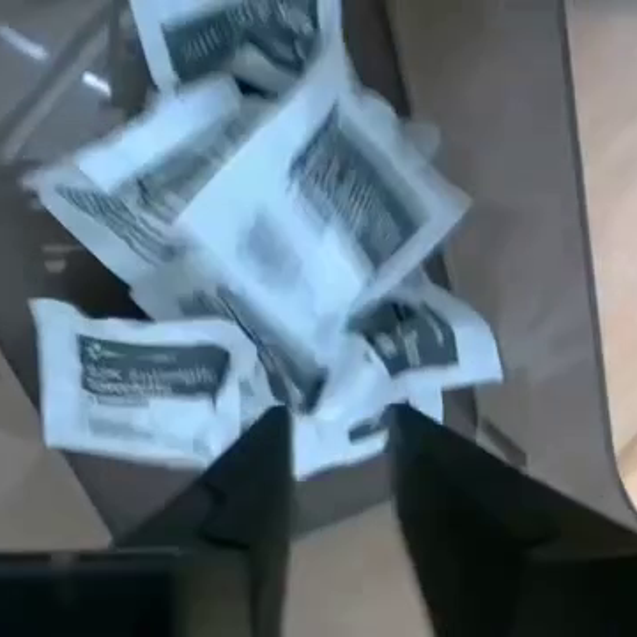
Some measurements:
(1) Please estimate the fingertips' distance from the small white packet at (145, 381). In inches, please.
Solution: about 2.1 inches
